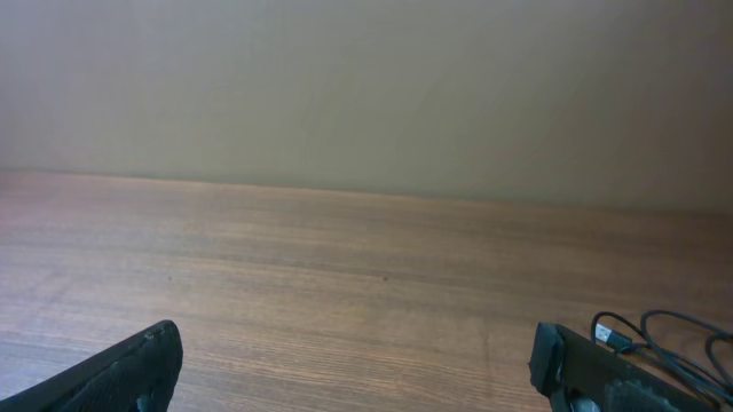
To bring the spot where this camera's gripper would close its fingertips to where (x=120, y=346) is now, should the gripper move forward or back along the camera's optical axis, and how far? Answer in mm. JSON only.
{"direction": "back", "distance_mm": 19}

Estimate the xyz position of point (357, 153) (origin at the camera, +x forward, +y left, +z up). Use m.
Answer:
(0.628, 0.008, 0.086)

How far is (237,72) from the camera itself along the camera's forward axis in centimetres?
59.5

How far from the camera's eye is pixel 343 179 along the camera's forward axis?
65.1cm

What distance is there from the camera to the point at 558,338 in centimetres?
8.7

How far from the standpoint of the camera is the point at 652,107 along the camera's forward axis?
0.533 m

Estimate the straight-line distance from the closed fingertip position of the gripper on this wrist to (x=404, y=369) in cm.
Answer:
24.3

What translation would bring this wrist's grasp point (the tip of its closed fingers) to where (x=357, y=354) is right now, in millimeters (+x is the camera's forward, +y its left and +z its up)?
(230, 4, -96)

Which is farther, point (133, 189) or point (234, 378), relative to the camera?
point (133, 189)

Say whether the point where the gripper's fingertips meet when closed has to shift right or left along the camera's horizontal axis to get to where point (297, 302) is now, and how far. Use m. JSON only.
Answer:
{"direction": "left", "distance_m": 0.068}

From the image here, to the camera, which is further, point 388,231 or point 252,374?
point 388,231

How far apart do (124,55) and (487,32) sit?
0.577 m

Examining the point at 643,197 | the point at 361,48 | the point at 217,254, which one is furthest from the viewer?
the point at 643,197

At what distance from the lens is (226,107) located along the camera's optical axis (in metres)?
0.623

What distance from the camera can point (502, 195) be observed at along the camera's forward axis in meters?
0.624

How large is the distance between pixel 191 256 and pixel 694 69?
71.4cm

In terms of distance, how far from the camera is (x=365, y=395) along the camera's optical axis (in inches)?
11.33

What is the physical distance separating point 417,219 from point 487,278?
15.8 centimetres

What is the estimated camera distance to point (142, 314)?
367mm

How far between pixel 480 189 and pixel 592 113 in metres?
0.197

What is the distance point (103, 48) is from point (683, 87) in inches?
34.94

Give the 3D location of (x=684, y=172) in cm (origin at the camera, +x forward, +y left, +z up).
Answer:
(56.6, -49.5, 5.0)

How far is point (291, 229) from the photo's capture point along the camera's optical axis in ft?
1.716

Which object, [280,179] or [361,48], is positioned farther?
[280,179]

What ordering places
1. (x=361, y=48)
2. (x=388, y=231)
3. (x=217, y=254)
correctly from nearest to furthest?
(x=217, y=254)
(x=388, y=231)
(x=361, y=48)

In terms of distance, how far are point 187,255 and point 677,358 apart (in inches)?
20.33

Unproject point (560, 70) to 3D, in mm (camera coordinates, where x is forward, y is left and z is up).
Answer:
(530, -284, 194)
